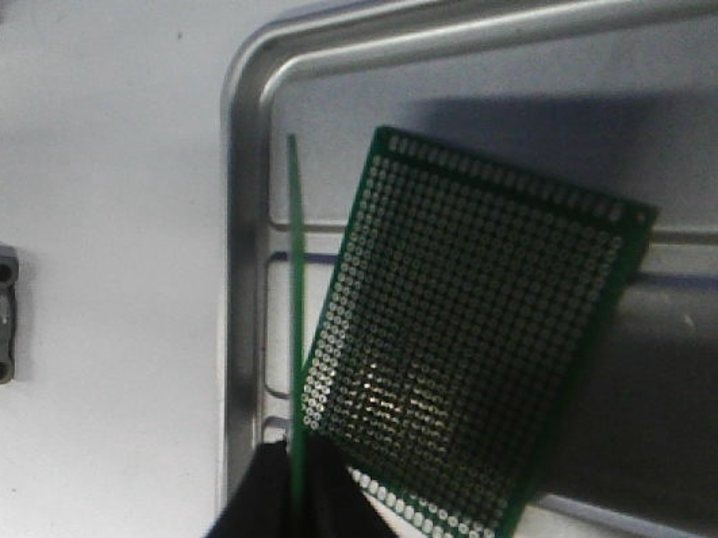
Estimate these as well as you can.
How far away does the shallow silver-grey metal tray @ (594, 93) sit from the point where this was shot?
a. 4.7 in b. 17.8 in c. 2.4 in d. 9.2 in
a
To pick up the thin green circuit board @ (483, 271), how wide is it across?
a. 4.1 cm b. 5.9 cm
b
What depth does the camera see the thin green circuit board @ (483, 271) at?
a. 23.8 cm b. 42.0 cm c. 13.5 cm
c
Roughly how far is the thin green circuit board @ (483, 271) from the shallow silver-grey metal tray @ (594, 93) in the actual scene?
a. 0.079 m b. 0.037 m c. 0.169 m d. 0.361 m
b
